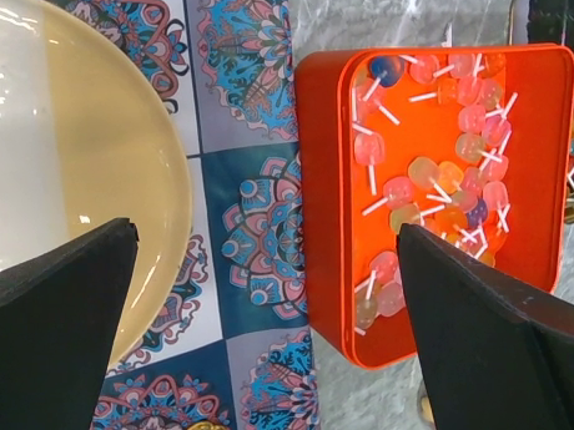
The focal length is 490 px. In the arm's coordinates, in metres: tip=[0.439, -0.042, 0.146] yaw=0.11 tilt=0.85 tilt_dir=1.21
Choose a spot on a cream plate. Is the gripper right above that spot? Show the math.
Cream plate: at (30, 136)
Where the gripper would land: (168, 179)
Offset right in the image ≈ -0.064 m
Offset up in the image ≈ 0.024 m
Image right, in the arm's axes = (cos(yaw), sin(yaw)) = (cos(0.11), sin(0.11)) = (0.994, 0.110)
Image up, in the arm's axes = (-sin(yaw), cos(yaw)) = (-0.110, 0.994)
Move = offset right · image right + offset up · image up = -0.064 · (0.994, 0.110) + 0.024 · (-0.110, 0.994) = (-0.066, 0.017) m
Target = tip + move = (0.439, -0.042) + (-0.066, 0.017) = (0.373, -0.025) m
Distance to move = √((-0.066)² + 0.017²) = 0.068 m
Lined up (within 0.02 m)? 0.068 ≥ 0.02, so no
